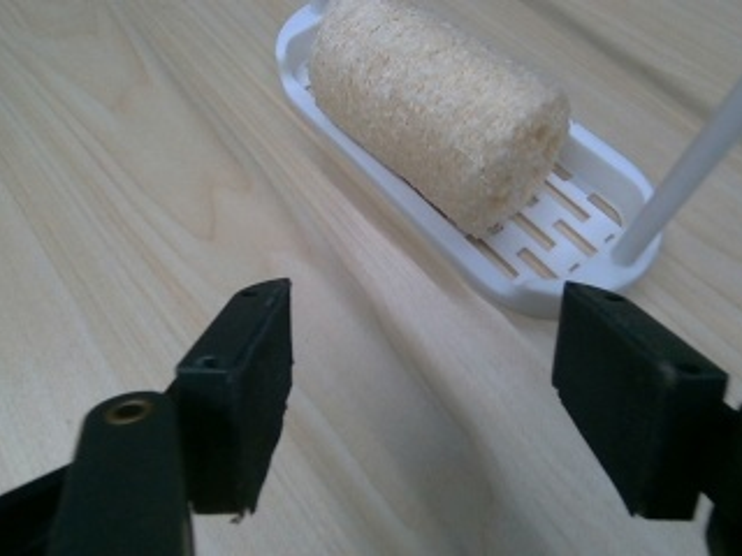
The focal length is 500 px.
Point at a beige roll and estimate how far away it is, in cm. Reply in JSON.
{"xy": [455, 116], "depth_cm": 14.1}
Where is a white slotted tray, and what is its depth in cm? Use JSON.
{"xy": [543, 249], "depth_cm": 17.0}
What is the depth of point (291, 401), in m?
0.150
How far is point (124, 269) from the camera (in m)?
0.172
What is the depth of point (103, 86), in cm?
21.2
